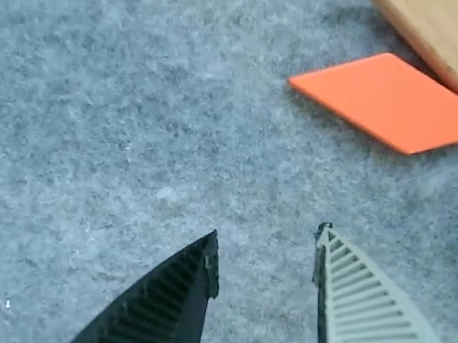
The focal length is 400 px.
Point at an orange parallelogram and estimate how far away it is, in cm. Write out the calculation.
Pixel: (396, 102)
Endpoints: (375, 137), (417, 69)
Size in the image = √((417 - 375)² + (137 - 69)²) = 80 px
Actual size ≈ 2.5 cm
Distance from the camera = focal length × actual size / size in the image = 400 × 2.5 / 80 = 12.5 cm
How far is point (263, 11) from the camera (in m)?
0.14
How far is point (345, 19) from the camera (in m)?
0.14
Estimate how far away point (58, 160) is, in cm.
15.1
